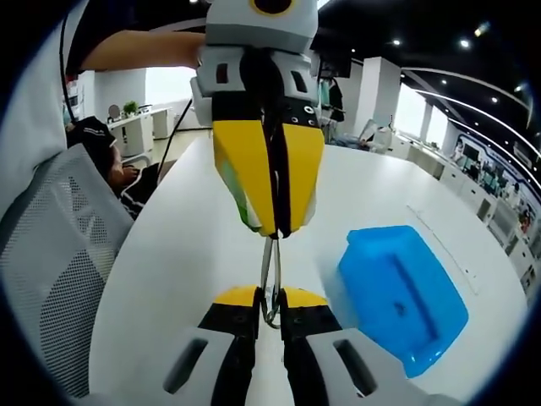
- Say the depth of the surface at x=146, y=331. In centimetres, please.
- Roughly 10.7 centimetres
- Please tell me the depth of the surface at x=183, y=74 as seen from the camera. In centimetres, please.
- Roughly 290.7 centimetres
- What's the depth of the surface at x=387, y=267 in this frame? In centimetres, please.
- Roughly 20.1 centimetres
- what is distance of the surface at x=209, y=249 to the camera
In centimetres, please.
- Roughly 20.9 centimetres
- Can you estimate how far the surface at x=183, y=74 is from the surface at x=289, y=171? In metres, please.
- Roughly 4.619 metres
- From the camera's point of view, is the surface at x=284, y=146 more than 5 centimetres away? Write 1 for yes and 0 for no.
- 1
